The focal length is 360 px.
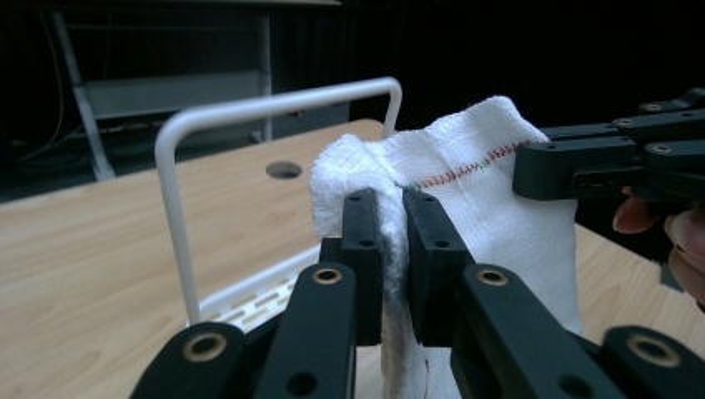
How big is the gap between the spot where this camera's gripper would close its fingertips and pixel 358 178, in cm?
2.0

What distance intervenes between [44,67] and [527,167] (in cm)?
199.9

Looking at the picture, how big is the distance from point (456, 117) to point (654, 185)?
0.255 feet

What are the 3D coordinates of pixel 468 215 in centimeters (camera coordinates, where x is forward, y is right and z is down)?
(13.7, 4.4, 0.6)

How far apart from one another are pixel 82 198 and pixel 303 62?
207.9 centimetres

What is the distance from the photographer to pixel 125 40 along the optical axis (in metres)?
1.587

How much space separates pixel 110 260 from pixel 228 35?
5.929 ft

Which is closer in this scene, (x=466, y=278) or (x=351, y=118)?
(x=466, y=278)

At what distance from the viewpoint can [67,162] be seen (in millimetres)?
1571

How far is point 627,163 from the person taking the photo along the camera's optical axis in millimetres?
138

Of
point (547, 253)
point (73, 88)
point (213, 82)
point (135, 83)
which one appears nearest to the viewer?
point (547, 253)

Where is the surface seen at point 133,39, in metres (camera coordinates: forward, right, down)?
(1.607, -0.983, -0.723)

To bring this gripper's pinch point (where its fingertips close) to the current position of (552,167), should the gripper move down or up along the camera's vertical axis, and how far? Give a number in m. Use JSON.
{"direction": "up", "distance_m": 0.020}

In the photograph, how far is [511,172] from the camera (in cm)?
15.1

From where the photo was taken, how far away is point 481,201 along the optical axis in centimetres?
14.4

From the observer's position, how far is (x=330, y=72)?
2.447 m

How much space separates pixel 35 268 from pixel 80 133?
170.1 cm

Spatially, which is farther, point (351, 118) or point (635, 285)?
point (351, 118)

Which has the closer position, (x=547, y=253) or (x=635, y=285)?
(x=547, y=253)

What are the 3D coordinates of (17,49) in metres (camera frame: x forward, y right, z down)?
(1.437, -1.341, -0.604)

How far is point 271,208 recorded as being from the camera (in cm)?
42.7

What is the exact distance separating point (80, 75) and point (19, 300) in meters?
1.349

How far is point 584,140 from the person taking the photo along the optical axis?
0.146m

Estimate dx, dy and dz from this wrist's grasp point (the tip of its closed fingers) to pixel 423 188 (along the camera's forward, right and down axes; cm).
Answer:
(1.7, 1.6, -1.2)

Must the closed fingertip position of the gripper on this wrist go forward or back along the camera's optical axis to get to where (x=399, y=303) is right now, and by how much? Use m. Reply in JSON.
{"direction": "back", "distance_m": 0.025}

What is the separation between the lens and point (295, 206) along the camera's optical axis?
434mm

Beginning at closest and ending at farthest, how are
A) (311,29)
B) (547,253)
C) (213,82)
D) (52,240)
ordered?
(547,253) → (52,240) → (213,82) → (311,29)
